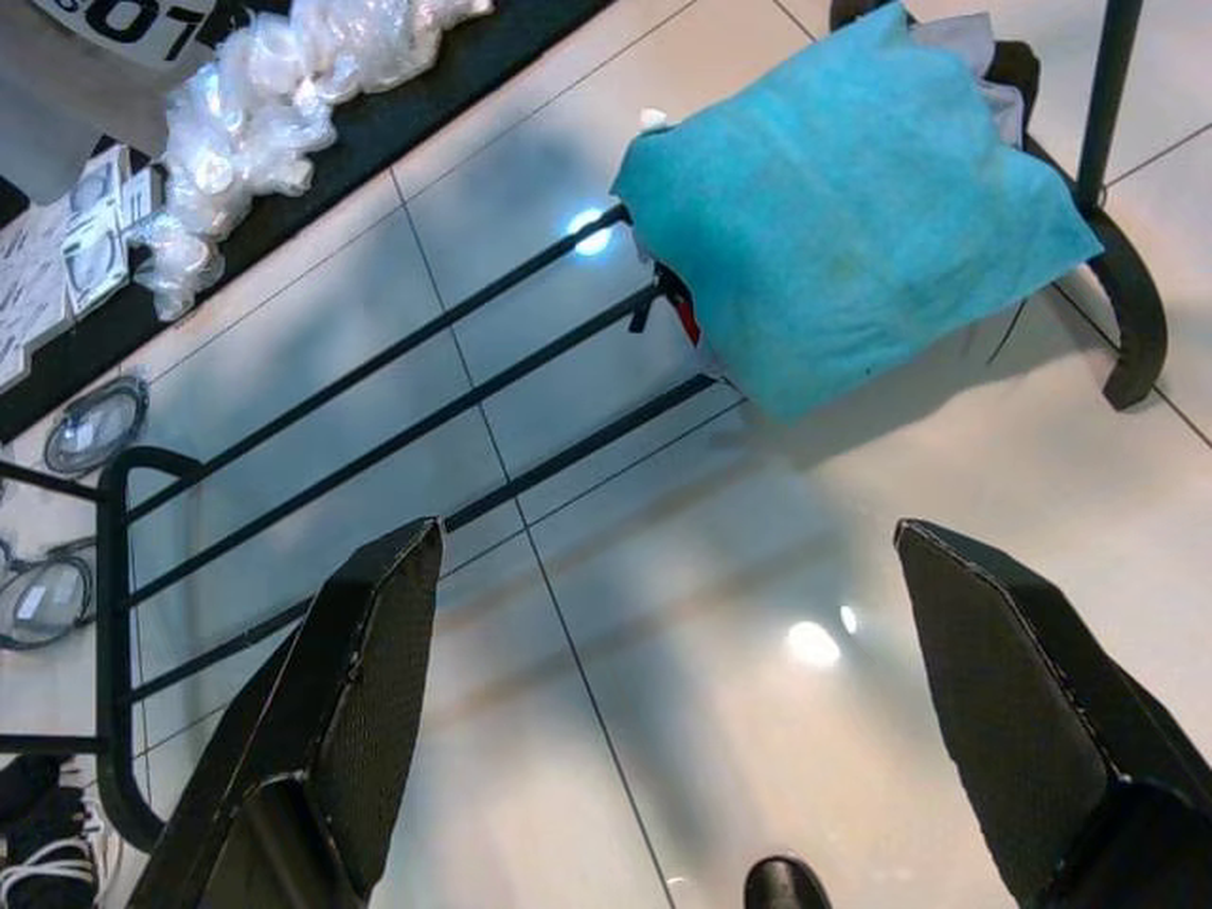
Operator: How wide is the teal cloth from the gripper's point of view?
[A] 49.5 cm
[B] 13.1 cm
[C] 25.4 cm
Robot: C
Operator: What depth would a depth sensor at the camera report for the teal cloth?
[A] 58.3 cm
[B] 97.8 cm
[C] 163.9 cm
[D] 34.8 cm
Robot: A
